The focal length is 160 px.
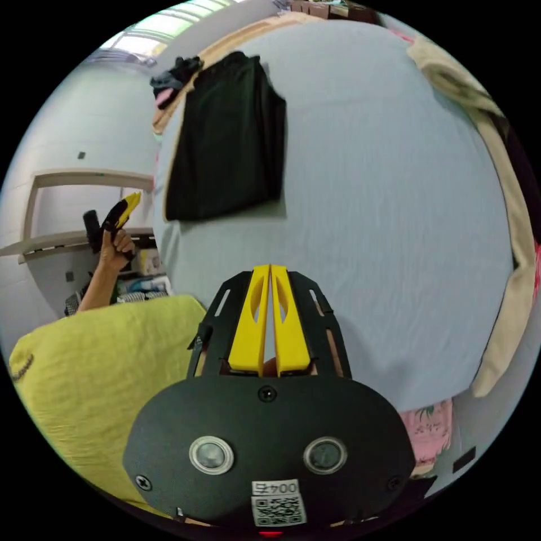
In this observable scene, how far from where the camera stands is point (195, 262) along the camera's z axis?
37.1 cm

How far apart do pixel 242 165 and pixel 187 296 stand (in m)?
0.330

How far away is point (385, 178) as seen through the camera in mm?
167

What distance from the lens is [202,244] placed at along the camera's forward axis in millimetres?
351

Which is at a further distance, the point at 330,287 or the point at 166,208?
the point at 166,208

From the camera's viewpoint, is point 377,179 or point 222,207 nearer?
point 377,179

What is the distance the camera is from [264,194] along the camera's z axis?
0.776 ft

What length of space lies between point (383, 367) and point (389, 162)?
12.99 inches

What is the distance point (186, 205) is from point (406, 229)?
1.465 feet

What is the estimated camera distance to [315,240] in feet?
0.763

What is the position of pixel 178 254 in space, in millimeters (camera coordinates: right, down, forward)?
(-274, -59, 407)

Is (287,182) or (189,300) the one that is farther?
(189,300)

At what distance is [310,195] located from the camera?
0.733 ft

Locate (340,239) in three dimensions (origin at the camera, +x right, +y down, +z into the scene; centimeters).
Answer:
(10.0, -5.2, 21.5)

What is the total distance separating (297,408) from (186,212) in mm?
417

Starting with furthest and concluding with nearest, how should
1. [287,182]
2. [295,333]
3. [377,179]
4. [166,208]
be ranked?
[166,208], [287,182], [377,179], [295,333]

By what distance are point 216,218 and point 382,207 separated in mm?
313

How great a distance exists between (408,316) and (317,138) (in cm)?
31.9

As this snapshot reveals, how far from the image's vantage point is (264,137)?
21.6 centimetres

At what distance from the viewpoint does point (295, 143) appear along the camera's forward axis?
0.708ft

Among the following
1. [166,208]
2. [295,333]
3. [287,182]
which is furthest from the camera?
[166,208]

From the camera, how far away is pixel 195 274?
37.9cm

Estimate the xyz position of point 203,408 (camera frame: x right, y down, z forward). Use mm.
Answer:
(-23, 45, 38)
